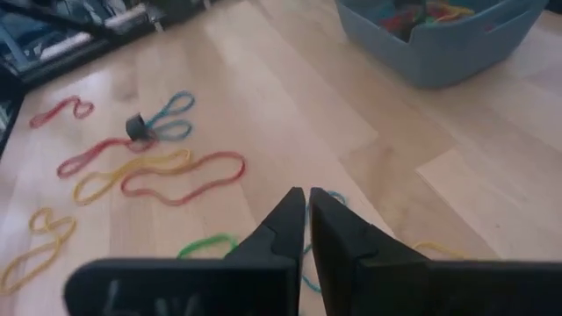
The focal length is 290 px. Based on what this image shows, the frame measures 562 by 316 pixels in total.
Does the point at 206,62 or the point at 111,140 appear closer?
the point at 111,140

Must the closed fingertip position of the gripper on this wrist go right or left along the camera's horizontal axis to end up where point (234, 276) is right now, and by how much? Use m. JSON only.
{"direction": "left", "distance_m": 0.016}

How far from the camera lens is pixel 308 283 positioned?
203mm

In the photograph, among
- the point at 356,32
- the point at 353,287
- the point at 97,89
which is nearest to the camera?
the point at 353,287

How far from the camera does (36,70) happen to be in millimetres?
556

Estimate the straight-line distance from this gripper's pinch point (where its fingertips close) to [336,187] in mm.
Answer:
141

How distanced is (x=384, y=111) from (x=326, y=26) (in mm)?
195

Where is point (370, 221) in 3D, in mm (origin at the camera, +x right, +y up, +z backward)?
(69, -50, -218)

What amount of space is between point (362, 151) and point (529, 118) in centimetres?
13.8

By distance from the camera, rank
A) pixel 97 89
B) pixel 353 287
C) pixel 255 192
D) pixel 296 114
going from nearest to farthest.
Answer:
pixel 353 287 < pixel 255 192 < pixel 296 114 < pixel 97 89

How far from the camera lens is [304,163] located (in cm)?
27.0

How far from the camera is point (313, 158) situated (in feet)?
0.89

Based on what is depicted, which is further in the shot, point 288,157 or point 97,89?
point 97,89

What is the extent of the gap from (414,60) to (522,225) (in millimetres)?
161

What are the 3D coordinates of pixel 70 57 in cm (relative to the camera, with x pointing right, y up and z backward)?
(-41.3, 19.6, -55.5)

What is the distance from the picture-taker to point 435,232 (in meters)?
0.20

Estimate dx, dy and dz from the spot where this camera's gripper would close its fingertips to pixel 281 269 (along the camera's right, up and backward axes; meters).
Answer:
(-0.010, 0.005, 0.075)

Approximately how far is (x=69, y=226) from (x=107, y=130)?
0.15 m

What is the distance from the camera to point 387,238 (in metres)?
0.07

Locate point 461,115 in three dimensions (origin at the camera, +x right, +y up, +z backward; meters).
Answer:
(0.163, 0.038, -0.255)

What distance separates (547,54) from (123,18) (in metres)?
0.70

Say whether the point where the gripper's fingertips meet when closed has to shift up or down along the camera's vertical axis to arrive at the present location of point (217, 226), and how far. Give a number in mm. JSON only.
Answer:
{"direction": "down", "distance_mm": 43}

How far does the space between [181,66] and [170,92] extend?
0.07 m

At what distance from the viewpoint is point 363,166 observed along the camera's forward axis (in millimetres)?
250

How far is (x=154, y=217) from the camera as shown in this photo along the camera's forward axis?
0.28m

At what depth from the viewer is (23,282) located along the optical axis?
0.898 feet

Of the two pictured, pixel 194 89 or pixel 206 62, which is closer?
pixel 194 89
